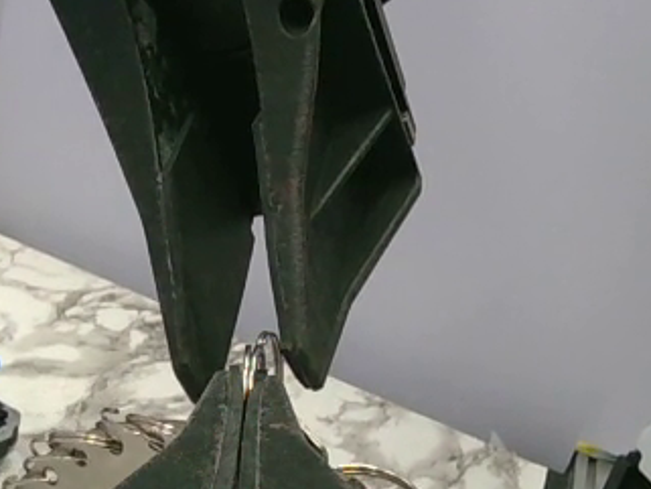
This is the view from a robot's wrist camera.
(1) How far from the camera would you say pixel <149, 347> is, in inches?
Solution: ~29.1 in.
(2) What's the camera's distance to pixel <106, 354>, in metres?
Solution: ~0.708 m.
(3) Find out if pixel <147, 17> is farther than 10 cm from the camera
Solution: Yep.
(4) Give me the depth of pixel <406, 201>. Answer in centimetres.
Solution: ~21.7 cm.
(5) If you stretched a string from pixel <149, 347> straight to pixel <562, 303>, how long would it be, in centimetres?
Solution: ~39.2 cm.
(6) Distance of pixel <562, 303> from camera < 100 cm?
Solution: Yep.
